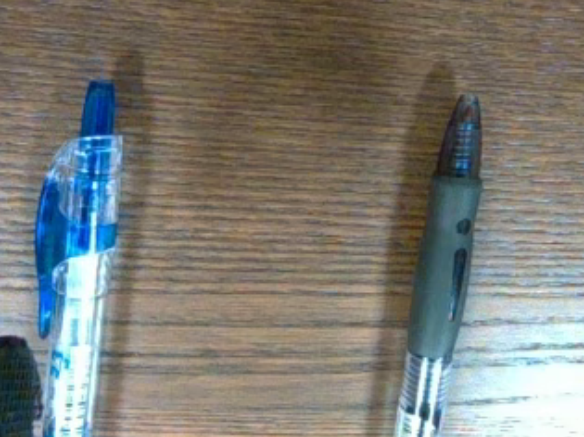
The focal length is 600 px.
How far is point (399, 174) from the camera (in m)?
0.13
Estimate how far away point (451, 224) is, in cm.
12.5
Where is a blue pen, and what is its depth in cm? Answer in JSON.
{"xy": [80, 193], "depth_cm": 11.6}
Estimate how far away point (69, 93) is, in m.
0.12
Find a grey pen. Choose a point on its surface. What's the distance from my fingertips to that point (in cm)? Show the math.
Where the fingertips would meet: pixel (332, 367), depth ≈ 9.5 cm
Grey pen: pixel (445, 247), depth ≈ 12.6 cm
Forward = object depth - fingertip depth = 12.6 - 9.5 = 3.1 cm
Right of the fingertips ≈ 2.3 cm
Down from the fingertips ≈ -1.4 cm
Straight-line distance = sqrt(forward^2 + right^2 + down^2) = sqrt(3.1^2 + 2.3^2 + (-1.4)^2) = 4.1 cm
